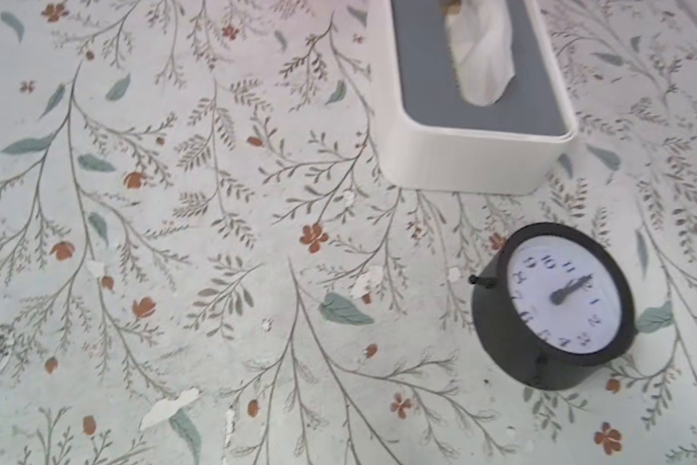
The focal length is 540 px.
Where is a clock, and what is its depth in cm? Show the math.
Location: (551, 290)
Endpoints: (485, 348), (615, 261)
Apparent size = sqrt((615 - 485)**2 + (348 - 261)**2) = 156 px
Physical size ~ 9.6 cm
Depth = focal length * physical size / apparent size = 540 * 9.6 / 156 = 33.2 cm
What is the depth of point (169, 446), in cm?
26.7
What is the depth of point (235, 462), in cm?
27.0
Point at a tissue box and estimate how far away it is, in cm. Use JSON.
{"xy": [449, 146], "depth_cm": 34.2}
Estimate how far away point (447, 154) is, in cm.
34.8
